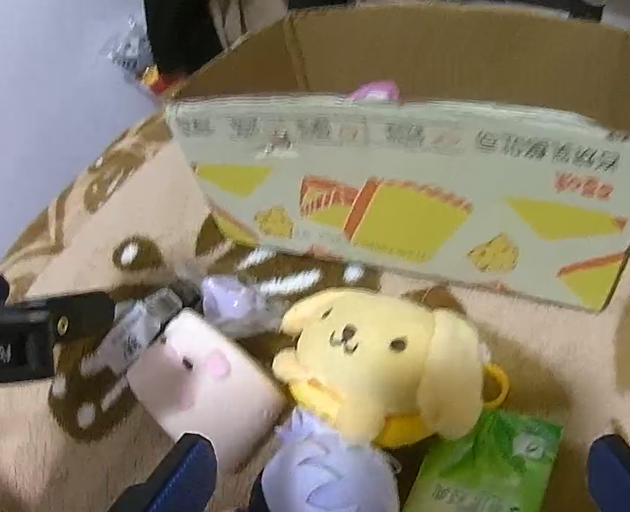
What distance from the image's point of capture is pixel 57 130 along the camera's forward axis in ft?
3.470

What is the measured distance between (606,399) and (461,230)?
4.32 inches

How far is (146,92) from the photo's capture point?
4.003 ft

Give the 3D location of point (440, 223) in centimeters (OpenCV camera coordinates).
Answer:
(5.9, -1.6, 20.3)

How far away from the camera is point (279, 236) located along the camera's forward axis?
27.1 centimetres

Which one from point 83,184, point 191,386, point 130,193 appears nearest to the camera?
point 191,386

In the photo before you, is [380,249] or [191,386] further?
[380,249]

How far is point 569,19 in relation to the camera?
0.212 metres

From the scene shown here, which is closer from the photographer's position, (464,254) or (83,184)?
(464,254)

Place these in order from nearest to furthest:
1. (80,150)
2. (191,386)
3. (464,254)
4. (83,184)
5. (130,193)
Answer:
(191,386) < (464,254) < (130,193) < (83,184) < (80,150)

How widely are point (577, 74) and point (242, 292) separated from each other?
251 mm

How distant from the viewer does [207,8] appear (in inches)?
38.85

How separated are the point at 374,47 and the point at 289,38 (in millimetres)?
66

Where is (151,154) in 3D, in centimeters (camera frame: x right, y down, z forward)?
(-18.5, -11.5, 46.5)

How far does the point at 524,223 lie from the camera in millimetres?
178

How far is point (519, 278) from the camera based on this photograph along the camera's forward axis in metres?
0.206

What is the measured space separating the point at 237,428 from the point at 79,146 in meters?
1.216

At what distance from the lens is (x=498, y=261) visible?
20.4 centimetres

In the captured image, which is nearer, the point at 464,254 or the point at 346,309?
the point at 346,309

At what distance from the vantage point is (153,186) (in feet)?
1.311

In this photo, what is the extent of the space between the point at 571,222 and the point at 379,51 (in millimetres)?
197

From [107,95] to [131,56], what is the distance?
0.489 ft

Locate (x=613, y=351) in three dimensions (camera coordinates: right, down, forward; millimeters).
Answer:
(150, 46, 184)
